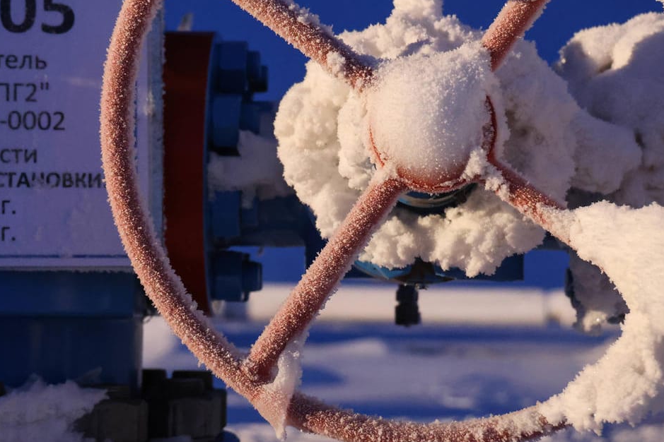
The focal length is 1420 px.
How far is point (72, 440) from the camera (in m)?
1.072
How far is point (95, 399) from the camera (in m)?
1.090
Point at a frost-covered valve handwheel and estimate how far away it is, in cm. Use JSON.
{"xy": [450, 124], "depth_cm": 82.6}
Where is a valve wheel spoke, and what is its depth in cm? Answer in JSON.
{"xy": [322, 278], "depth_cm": 85.1}
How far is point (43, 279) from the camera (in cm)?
107.8
